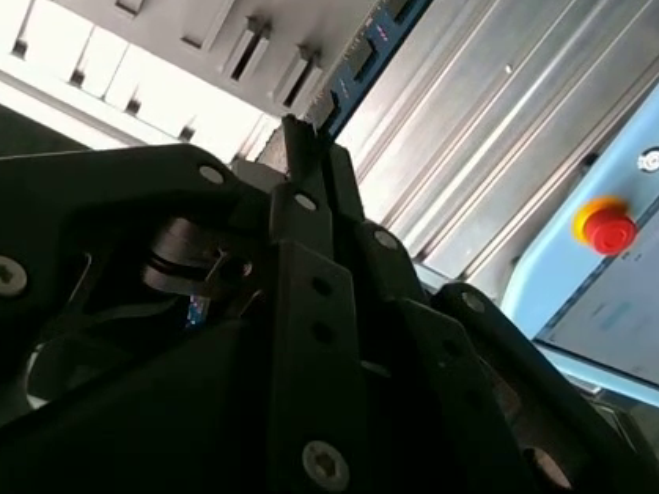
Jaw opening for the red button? 2.8 centimetres
